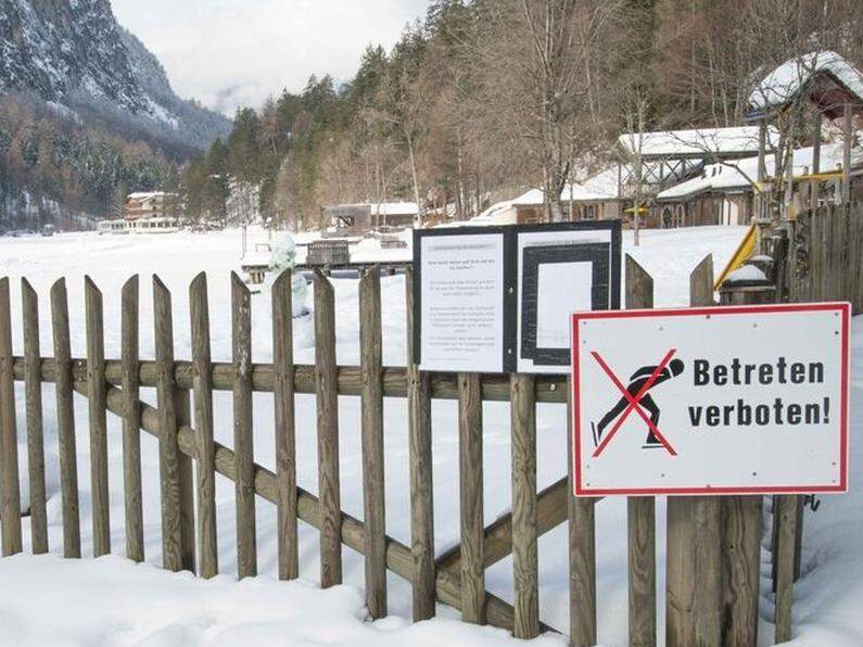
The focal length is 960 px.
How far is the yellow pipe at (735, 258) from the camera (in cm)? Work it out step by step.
Opposite edges: (757, 224), (716, 291)
Actual span ≈ 29.0 cm
Apparent span = √((757 - 716)² + (291 - 224)²) = 79 px
Depth = focal length · actual span / apparent span = 960 · 29.0 / 79 = 352.4 cm
